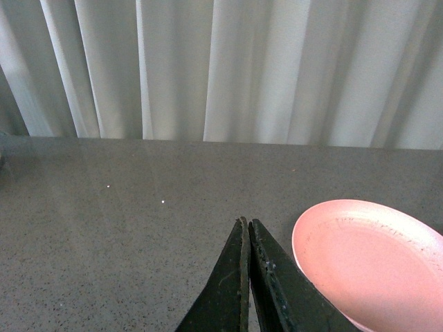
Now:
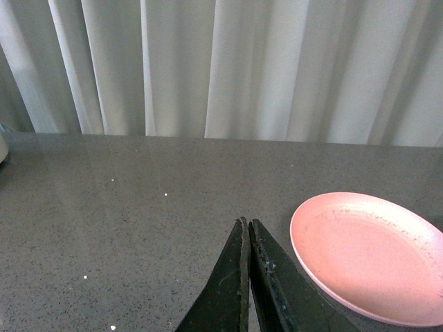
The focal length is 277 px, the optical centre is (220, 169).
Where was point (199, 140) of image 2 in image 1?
[198, 143]
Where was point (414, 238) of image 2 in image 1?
[422, 249]
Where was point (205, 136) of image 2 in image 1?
[204, 139]
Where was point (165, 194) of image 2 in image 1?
[162, 201]
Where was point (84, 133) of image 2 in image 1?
[79, 136]
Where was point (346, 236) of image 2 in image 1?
[350, 247]
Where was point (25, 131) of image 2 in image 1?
[19, 134]
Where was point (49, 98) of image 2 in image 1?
[43, 101]
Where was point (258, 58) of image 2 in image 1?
[258, 59]
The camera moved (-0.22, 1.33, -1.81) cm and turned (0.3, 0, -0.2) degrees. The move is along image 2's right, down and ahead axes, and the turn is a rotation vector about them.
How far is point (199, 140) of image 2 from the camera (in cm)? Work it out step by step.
Same point in image 1: (198, 143)
Lens distortion: small
Without the rotation = (198, 143) rotated by (-0.3, 0, 0.2) degrees = (198, 144)
Disparity in y = 144 - 140 = 4 px, too small to triangulate
Estimated depth ≈ 71.8 cm
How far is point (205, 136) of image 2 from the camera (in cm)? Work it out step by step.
Same point in image 1: (204, 139)
Lens distortion: small
Without the rotation = (204, 139) rotated by (-0.3, 0, 0.2) degrees = (204, 140)
Disparity in y = 140 - 136 = 4 px, too small to triangulate
Estimated depth ≈ 72.4 cm
